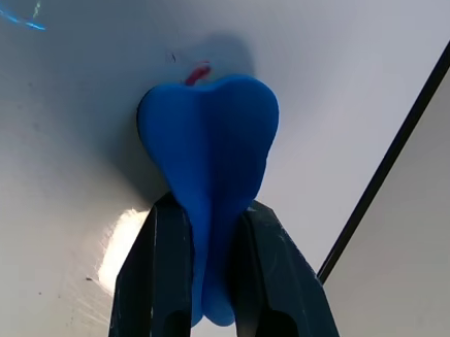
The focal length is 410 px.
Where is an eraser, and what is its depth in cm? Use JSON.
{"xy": [211, 137], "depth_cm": 10.5}
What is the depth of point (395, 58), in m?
0.134
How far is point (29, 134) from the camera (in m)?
0.122
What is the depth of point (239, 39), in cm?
12.0
